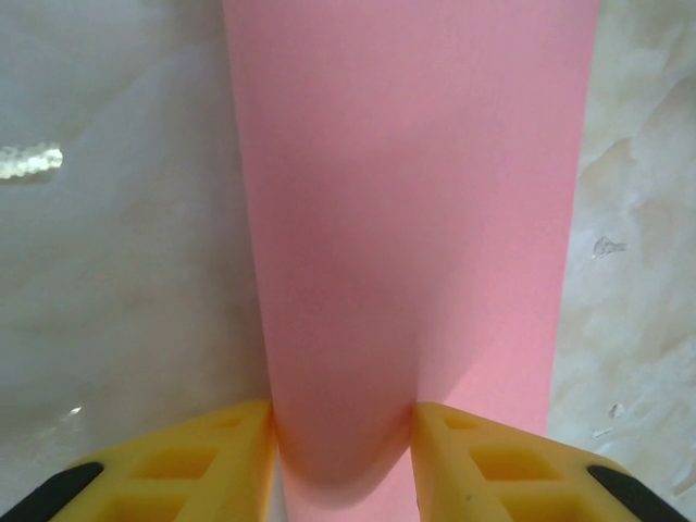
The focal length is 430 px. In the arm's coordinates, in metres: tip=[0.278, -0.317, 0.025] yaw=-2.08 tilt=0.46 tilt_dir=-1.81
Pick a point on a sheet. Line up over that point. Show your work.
Sheet: at (413, 196)
Going straight down, the gripper lands at: (340, 415)
Offset right in the image: about 0.018 m
Offset up in the image: about 0.047 m
Image right, in the arm's axes = (cos(yaw), sin(yaw)) = (cos(-2.08), sin(-2.08)) = (-0.487, -0.873)
Image up, in the arm's axes = (-sin(yaw), cos(yaw)) = (0.873, -0.487)
Move = offset right * image right + offset up * image up = 0.018 * (-0.487, -0.873) + 0.047 * (0.873, -0.487) = (0.032, -0.039) m
New position = tip + move = (0.278, -0.317) + (0.032, -0.039) = (0.310, -0.356) m
Distance to move = sqrt(0.032^2 + (-0.039)^2) = 0.050 m
Lined up to begin with (within 0.02 m)? 0.050 >= 0.02, so no
